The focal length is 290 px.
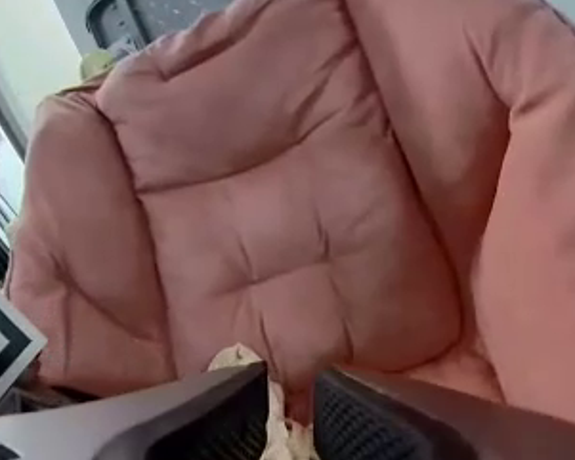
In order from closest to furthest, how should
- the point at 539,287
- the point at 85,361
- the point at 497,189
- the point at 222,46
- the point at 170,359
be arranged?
1. the point at 539,287
2. the point at 497,189
3. the point at 85,361
4. the point at 222,46
5. the point at 170,359

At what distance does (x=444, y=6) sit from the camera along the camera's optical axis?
209mm

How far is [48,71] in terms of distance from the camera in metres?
1.07

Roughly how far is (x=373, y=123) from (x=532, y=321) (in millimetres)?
250

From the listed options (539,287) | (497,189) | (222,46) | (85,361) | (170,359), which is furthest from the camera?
(170,359)

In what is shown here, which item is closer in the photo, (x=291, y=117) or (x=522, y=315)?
(x=522, y=315)

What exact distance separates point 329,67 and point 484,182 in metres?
0.21

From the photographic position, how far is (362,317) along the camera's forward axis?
12.10 inches

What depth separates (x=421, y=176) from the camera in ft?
0.94

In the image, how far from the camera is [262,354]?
1.094 feet

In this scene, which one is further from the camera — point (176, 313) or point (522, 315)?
point (176, 313)

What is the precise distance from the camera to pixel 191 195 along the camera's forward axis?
1.213ft

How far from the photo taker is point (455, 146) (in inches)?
9.31

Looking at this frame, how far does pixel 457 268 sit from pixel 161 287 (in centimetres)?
36.0

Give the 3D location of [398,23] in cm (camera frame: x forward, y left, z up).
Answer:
(25.1, -11.7, 21.5)

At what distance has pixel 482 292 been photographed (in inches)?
9.15

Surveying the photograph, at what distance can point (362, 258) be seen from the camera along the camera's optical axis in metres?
0.31

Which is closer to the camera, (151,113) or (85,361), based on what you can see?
(85,361)

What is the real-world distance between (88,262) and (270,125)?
0.28 metres

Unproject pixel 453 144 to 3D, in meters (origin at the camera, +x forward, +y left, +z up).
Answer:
(0.238, -0.153, 0.078)

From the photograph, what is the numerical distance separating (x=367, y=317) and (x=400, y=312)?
0.04 metres

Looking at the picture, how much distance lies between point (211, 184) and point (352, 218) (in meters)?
0.19

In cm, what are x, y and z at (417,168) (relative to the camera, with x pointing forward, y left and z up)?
(28.7, -13.8, 6.4)
